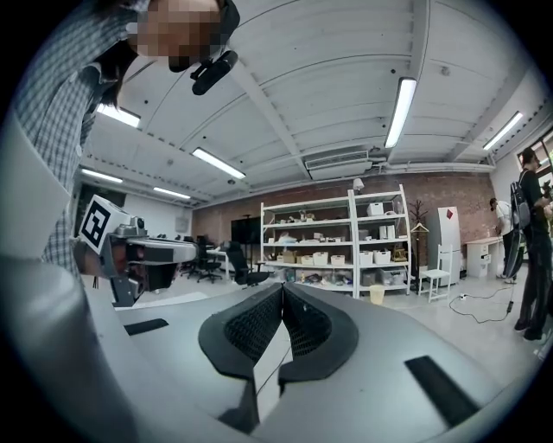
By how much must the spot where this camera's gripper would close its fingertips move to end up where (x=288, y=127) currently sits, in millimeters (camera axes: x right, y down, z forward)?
(88, -1592, 1769)

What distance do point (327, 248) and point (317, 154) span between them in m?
2.07

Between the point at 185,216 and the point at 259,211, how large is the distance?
4.21 meters

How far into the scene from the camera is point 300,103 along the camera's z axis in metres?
1.42

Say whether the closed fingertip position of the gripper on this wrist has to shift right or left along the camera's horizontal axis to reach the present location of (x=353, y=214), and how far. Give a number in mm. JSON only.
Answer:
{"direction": "right", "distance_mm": 1281}

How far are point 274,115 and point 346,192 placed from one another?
2.26 meters

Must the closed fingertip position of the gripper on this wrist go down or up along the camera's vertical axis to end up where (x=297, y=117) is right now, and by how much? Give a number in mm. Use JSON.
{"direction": "up", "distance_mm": 1622}

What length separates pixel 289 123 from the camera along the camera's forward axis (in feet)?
5.85

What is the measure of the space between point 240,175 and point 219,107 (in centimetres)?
139.6

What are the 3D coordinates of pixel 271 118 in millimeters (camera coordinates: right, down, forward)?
(-158, -1430, 1530)

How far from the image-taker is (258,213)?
385.4 cm

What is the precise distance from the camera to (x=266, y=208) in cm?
300.7

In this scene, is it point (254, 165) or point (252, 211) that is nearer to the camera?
point (254, 165)

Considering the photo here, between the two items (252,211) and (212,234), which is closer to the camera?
(252,211)

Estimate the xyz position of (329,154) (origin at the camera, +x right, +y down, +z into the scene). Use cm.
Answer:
(95.3, -138.0, 243.7)

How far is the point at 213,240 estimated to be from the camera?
4633 mm

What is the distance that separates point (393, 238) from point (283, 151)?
268.9 cm

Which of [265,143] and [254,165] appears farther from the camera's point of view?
[254,165]

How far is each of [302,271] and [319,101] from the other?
314.0cm

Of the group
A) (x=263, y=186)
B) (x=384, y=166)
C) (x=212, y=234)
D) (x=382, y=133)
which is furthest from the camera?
(x=212, y=234)

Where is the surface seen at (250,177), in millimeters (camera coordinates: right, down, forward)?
(-930, -1235, 3525)

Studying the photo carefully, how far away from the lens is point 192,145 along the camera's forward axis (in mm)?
2045

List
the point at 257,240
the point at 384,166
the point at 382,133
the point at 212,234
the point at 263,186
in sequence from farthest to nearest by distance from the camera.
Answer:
the point at 212,234
the point at 263,186
the point at 257,240
the point at 384,166
the point at 382,133

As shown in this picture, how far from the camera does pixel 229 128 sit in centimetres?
179.5

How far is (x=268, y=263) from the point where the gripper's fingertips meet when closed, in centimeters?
281.3

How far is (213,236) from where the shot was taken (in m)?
4.66

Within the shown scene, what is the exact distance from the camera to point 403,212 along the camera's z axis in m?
1.90
